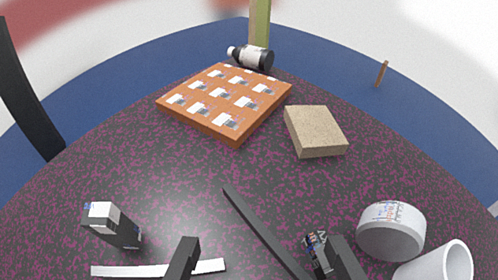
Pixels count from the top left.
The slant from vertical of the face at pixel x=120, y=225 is 0°.
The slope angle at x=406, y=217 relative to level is 13°.
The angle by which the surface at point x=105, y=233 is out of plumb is 0°.
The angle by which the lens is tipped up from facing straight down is 45°.
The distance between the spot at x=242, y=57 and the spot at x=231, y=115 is 0.226 m.
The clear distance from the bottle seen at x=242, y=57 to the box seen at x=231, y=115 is 0.033 m.
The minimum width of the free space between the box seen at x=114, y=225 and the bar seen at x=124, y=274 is 0.027 m.
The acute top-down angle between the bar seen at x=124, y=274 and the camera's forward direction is 77°.
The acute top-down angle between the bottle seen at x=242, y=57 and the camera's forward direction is 59°.
